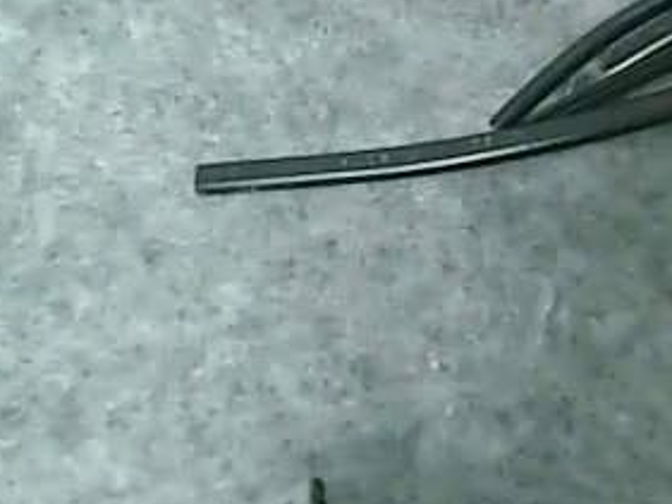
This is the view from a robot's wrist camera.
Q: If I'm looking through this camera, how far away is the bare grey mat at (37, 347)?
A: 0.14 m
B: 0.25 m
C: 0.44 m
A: A
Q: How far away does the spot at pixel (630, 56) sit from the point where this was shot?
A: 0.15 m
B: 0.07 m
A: A
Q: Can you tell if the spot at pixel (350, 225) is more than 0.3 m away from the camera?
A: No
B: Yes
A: A
